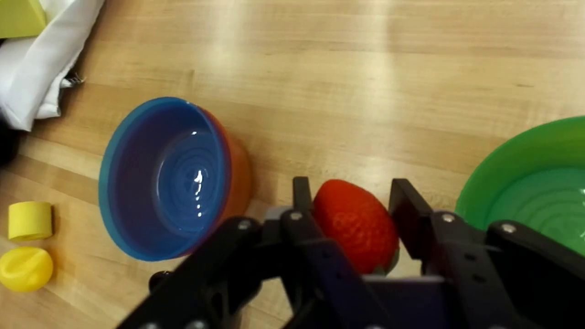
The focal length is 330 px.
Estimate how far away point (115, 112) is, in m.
0.37
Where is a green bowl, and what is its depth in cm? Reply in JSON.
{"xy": [524, 185], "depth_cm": 19.7}
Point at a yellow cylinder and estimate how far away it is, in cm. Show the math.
Pixel: (29, 214)
Endpoints: (28, 201), (30, 239)
Size in pixels = sqrt((30 - 28)^2 + (239 - 201)^2) = 38 px
True size: about 4.2 cm
Distance from the camera = focal length * true size / size in pixels = 330 * 4.2 / 38 = 36.5 cm
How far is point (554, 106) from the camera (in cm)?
20.1
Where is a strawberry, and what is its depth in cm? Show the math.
Pixel: (350, 214)
Endpoints: (322, 185), (391, 262)
Size in pixels = sqrt((391 - 322)^2 + (262 - 185)^2) = 103 px
True size: about 4.8 cm
Distance from the camera = focal length * true size / size in pixels = 330 * 4.8 / 103 = 15.4 cm
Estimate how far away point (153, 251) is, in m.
0.25
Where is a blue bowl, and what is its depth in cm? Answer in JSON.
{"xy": [165, 170], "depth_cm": 29.5}
